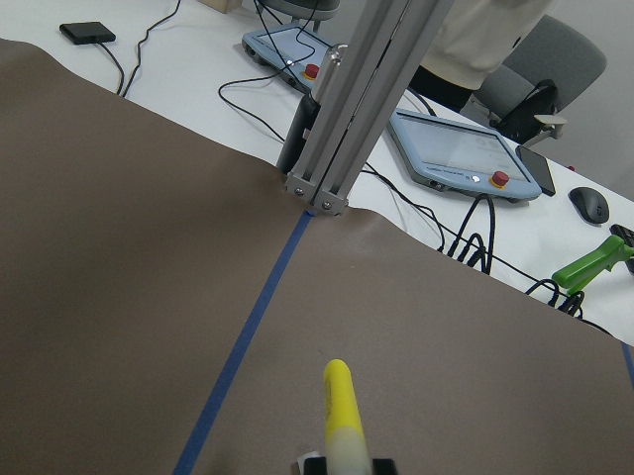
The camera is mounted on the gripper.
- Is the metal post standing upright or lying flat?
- Standing upright
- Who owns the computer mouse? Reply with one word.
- Unknown
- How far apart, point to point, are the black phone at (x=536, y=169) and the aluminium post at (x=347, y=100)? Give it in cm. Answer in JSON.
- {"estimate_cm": 77.5}
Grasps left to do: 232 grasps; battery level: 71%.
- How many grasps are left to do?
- There are 232 grasps left to do.
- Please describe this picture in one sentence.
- A brown work surface marked with blue lines has a metal post at its edge, with control tablets, cables, a mouse and a green-handled tool on a white table behind it and a yellow-tipped gripper in the foreground.
